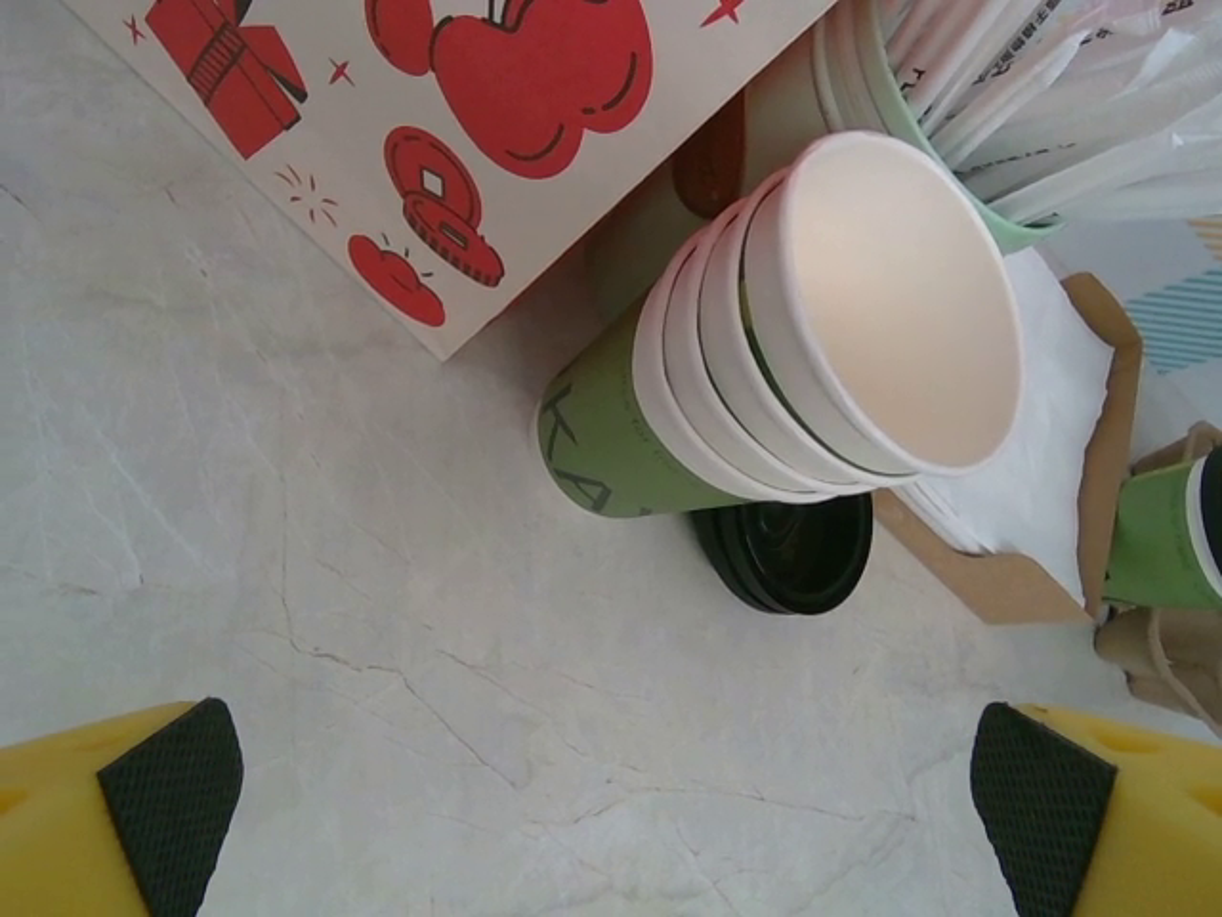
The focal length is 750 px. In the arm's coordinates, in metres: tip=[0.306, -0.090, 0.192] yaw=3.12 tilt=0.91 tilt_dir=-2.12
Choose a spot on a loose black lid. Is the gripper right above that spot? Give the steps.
Loose black lid: at (793, 554)
Where the gripper would land: (301, 712)
Offset right in the image ~ 0.195 m
Offset up in the image ~ 0.063 m
Image right, in the arm's axes = (cos(yaw), sin(yaw)) = (cos(3.12), sin(3.12)) = (-1.000, 0.022)
Image up, in the arm's axes = (-sin(yaw), cos(yaw)) = (-0.022, -1.000)
Move = offset right * image right + offset up * image up = 0.195 * (-1.000, 0.022) + 0.063 * (-0.022, -1.000) = (-0.196, -0.059) m
Target = tip + move = (0.306, -0.090) + (-0.196, -0.059) = (0.110, -0.149) m
Length of the move = sqrt((-0.196)**2 + (-0.059)**2) = 0.205 m
Lined up (within 0.02 m)? 0.205 >= 0.02, so no
